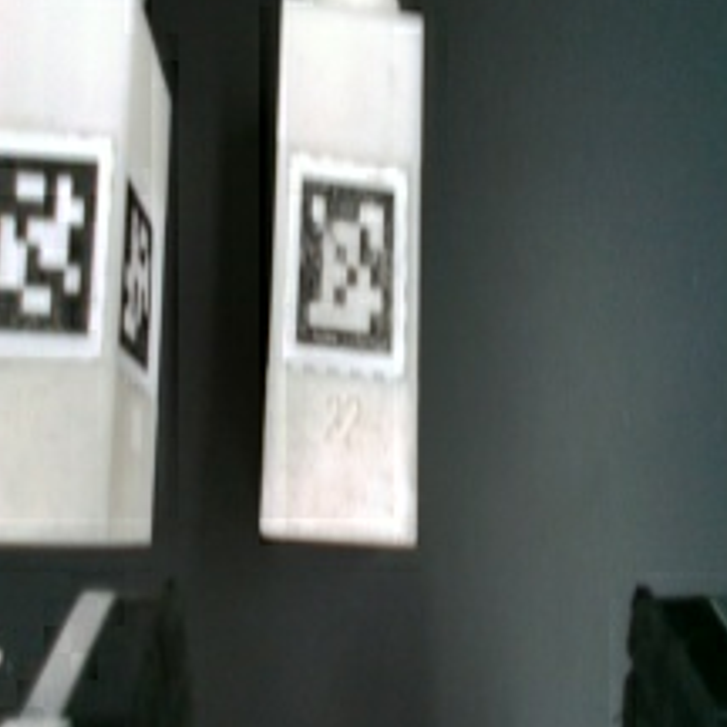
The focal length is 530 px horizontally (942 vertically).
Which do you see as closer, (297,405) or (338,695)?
(297,405)

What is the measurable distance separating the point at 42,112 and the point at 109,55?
0.014m

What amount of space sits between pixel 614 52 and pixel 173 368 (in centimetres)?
13.3

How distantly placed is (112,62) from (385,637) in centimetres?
9.4

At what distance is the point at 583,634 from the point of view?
0.137m

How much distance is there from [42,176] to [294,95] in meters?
0.049

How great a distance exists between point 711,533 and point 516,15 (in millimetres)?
97

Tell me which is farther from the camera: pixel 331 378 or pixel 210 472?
pixel 210 472

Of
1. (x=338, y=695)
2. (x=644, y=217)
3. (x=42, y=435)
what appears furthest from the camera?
(x=644, y=217)

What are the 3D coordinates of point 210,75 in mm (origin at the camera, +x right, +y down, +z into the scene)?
(-40, -42, 140)

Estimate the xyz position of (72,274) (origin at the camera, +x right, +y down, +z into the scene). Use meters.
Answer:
(-0.055, -0.009, 0.102)

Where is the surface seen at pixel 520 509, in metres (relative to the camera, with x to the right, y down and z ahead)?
(0.041, 0.022, 0.139)

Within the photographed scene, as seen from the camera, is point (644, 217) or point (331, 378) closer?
point (331, 378)

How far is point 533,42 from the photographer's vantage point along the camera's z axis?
0.152m

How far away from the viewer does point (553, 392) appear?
0.468ft

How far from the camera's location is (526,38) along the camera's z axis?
0.152 m

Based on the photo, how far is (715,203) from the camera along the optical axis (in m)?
0.154

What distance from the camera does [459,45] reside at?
149 mm

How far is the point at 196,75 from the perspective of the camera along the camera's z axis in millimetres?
140

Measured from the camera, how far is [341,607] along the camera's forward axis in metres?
0.131

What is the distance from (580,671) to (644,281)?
0.063 metres

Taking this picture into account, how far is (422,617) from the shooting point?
0.133 m

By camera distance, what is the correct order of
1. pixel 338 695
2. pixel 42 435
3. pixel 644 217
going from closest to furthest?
pixel 42 435, pixel 338 695, pixel 644 217
